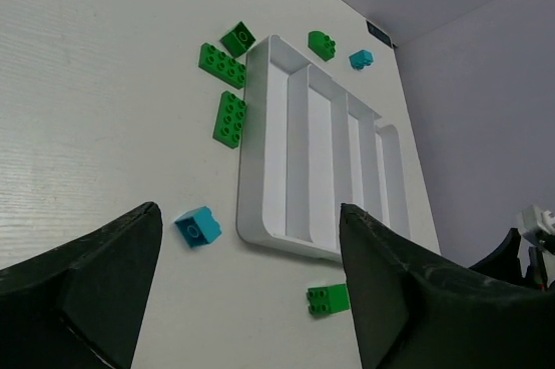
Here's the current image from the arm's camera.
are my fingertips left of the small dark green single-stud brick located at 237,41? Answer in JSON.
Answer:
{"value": false}
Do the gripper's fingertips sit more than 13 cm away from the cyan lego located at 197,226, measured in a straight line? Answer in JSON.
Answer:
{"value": true}
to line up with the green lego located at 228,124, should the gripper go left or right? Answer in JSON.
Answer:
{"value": "left"}
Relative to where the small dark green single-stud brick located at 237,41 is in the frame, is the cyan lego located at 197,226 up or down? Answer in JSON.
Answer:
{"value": "down"}
